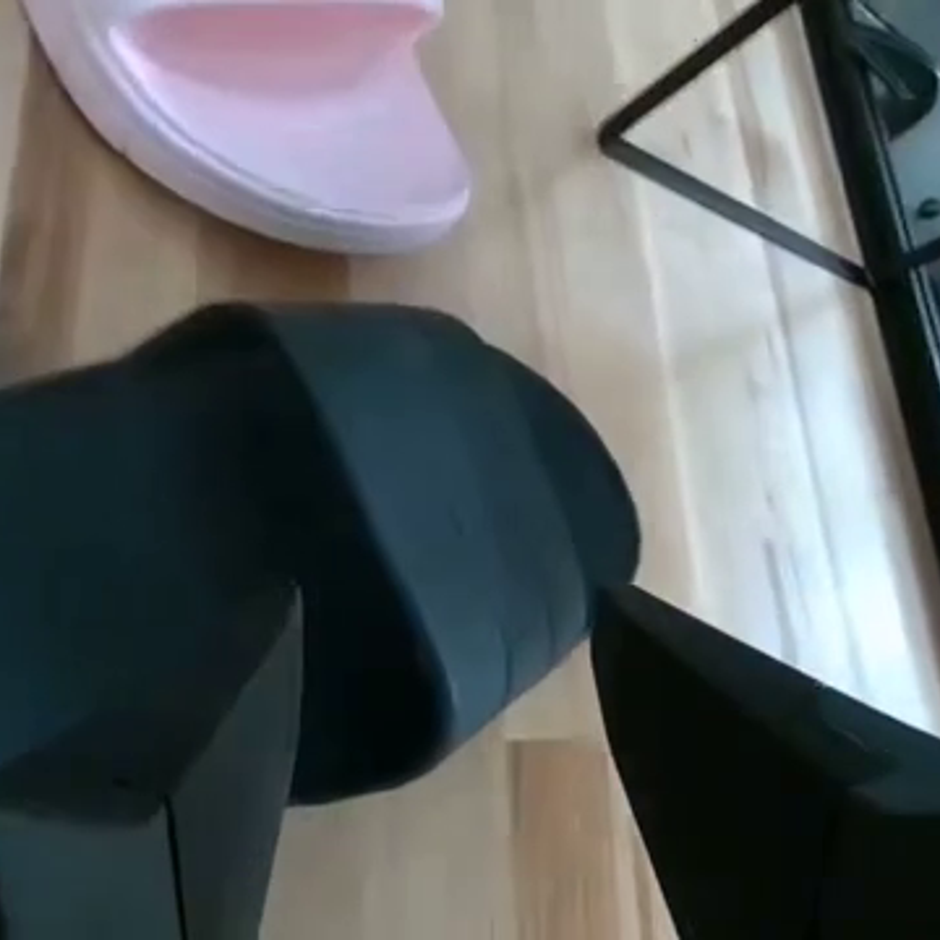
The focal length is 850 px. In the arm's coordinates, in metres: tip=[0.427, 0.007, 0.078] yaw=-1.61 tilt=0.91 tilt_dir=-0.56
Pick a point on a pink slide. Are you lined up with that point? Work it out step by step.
Pink slide: pixel (254, 95)
Going straight down, the gripper lands at: (338, 654)
Offset right in the image ≈ -0.010 m
Offset up in the image ≈ 0.138 m
Image right, in the arm's axes = (cos(yaw), sin(yaw)) = (cos(-1.61), sin(-1.61)) = (-0.039, -0.999)
Image up, in the arm's axes = (-sin(yaw), cos(yaw)) = (0.999, -0.039)
Move = offset right * image right + offset up * image up = -0.010 * (-0.039, -0.999) + 0.138 * (0.999, -0.039) = (0.138, 0.005) m
Goal = tip + move = (0.427, 0.007) + (0.138, 0.005) = (0.565, 0.012) m
Distance to move = sqrt(0.138^2 + 0.005^2) = 0.138 m
Lined up (within 0.02 m)? 0.138 >= 0.02, so no
